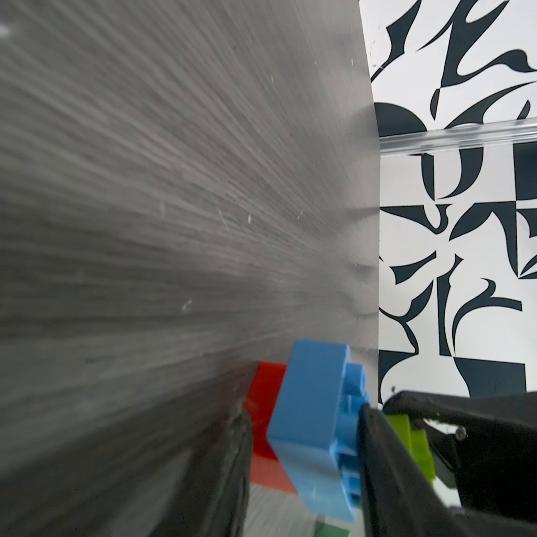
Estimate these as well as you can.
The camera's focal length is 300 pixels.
### Current distance from fingertips to the long blue studded brick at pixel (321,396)? [inches]
0.8

